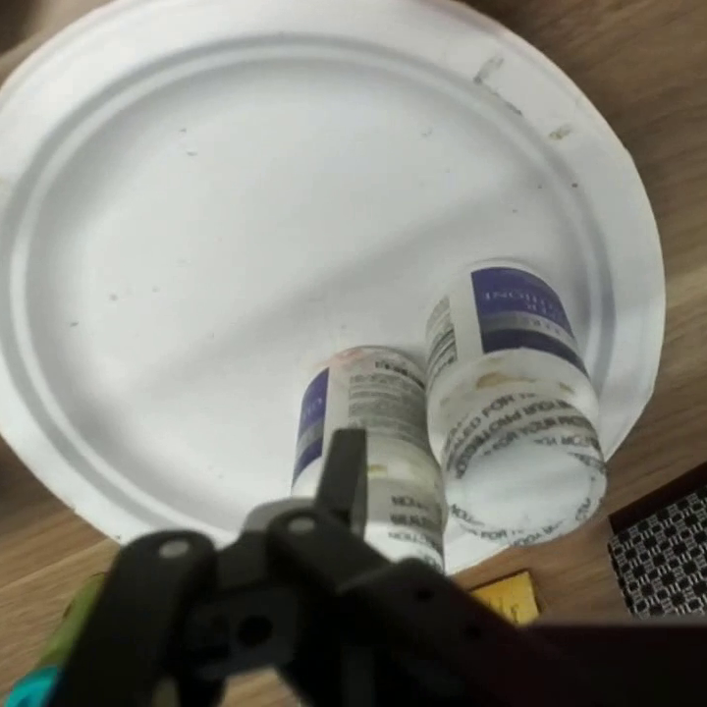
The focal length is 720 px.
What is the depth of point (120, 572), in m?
0.103
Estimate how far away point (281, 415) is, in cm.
26.1
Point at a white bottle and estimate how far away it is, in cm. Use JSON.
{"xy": [512, 396], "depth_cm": 17.5}
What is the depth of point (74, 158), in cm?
19.6
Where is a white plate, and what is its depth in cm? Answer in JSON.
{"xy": [249, 163], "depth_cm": 21.1}
